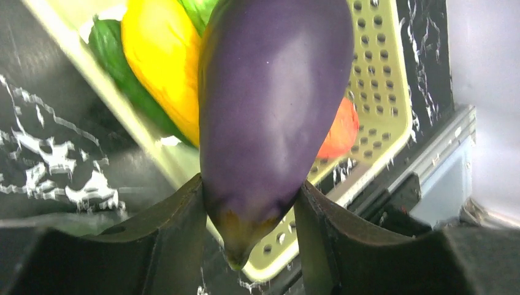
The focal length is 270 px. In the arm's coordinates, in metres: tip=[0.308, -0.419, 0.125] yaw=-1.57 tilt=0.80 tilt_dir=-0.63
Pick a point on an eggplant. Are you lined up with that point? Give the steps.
Eggplant: pixel (269, 104)
Spot straight below the gripper: (250, 181)
Error right in the picture ≈ -0.010 m, ignoring height (the point only appears right of the landing spot because of the viewpoint)
Error up in the picture ≈ 0.046 m
Picture right, in the arm's axes = (cos(yaw), sin(yaw)) = (cos(-1.57), sin(-1.57)) = (0.001, -1.000)
Picture up, in the arm's axes = (-sin(yaw), cos(yaw)) = (1.000, 0.001)
Move = error right · picture right + error up · picture up = -0.010 · (0.001, -1.000) + 0.046 · (1.000, 0.001) = (0.046, 0.010) m
New position = tip + move = (0.308, -0.419) + (0.046, 0.010) = (0.354, -0.409) m
Distance to move = √(0.046² + 0.010²) = 0.047 m
Lined up (within 0.02 m)? 0.047 ≥ 0.02, so no
